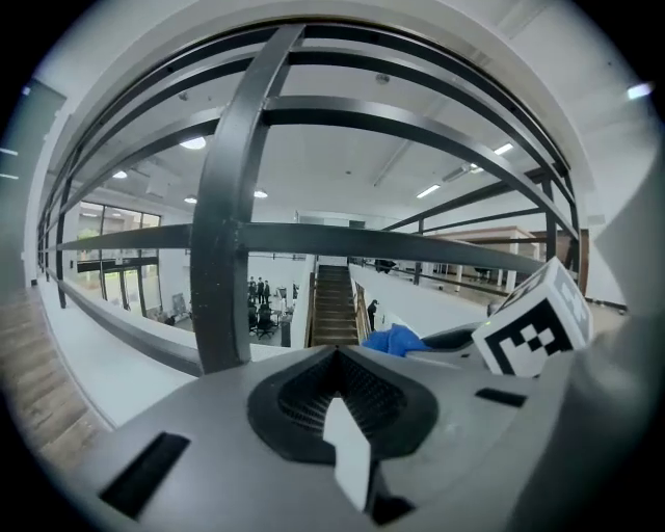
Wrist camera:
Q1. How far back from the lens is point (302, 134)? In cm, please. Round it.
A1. About 326 centimeters from the camera.

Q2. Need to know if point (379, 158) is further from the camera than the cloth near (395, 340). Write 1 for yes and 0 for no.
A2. 1

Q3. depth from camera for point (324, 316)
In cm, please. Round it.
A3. Close to 420 centimeters.

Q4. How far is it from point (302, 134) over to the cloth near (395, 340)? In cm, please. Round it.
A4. About 474 centimeters.

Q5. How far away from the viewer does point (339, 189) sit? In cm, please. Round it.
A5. Its depth is about 563 centimeters.

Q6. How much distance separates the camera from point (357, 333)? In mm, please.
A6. It's 3878 millimeters away.

